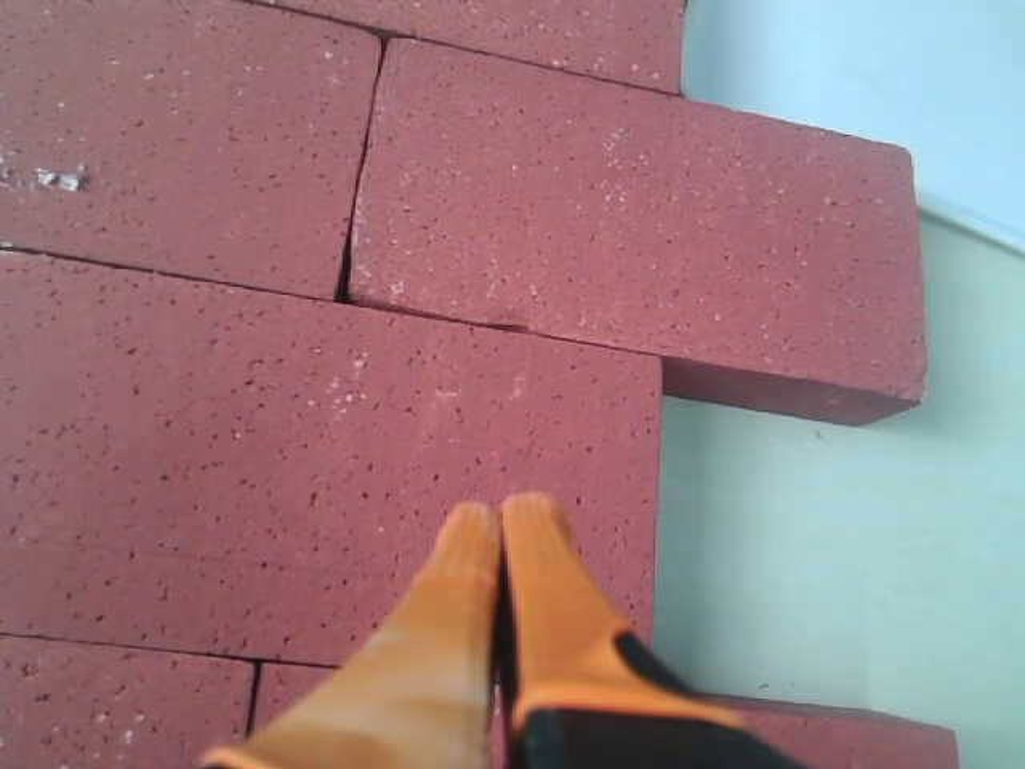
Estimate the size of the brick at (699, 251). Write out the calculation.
True size ≈ 23.3 cm
Endpoints: (362, 178), (921, 299)
Size in the image = √((921 - 362)² + (299 - 178)²) = 572 px
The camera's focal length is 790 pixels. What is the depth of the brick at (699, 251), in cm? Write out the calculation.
Distance = focal length · true size / size in the image = 790 · 23.3 / 572 = 32.2 cm
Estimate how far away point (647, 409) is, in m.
0.29
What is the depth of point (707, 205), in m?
0.33
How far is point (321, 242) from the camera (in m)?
0.29
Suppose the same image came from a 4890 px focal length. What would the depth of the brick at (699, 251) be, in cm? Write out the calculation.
Distance = focal length · true size / size in the image = 4890 · 23.3 / 572 = 199.2 cm
